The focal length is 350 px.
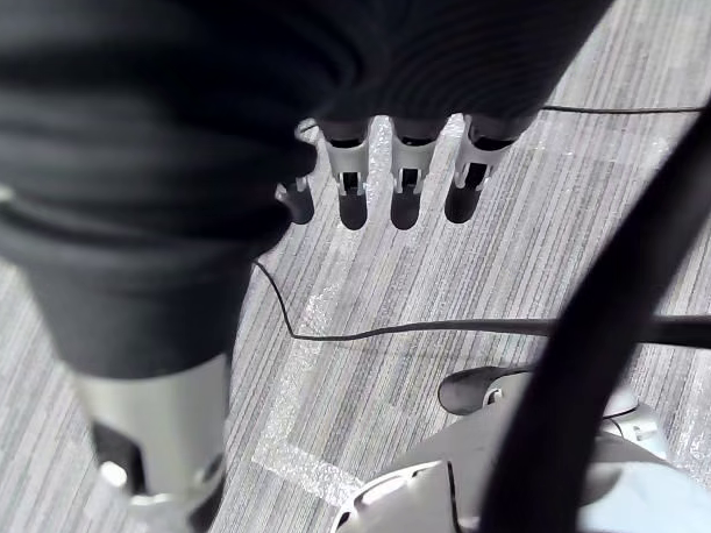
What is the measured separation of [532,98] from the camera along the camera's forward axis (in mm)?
86

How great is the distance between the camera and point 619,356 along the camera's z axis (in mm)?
73

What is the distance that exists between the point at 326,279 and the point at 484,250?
28.0cm

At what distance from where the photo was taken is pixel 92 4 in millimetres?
40

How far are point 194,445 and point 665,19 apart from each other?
911 millimetres

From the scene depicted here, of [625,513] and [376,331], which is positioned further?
[376,331]

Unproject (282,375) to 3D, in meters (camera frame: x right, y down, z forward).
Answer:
(-0.133, 0.197, 0.624)

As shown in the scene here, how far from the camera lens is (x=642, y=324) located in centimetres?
7.4

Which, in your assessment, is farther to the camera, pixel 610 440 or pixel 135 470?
pixel 610 440

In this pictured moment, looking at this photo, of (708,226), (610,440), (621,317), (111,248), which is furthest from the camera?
(708,226)

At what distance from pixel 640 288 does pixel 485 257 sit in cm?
54.8

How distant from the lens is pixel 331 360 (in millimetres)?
612

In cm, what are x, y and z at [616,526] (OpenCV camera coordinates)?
(6.5, 6.5, 8.7)

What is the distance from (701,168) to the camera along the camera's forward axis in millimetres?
80

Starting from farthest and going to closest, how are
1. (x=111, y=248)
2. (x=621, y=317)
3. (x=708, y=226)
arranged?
(x=708, y=226), (x=621, y=317), (x=111, y=248)

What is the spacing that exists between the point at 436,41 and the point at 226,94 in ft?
0.14

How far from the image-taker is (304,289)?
65.5 cm

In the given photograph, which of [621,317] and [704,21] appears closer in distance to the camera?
[621,317]

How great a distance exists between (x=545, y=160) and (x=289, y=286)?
0.50 metres

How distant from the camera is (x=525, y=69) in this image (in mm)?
76

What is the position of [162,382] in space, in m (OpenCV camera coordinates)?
(-0.035, 0.021, 0.062)

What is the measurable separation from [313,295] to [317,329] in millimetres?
65

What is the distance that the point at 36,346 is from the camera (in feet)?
2.54
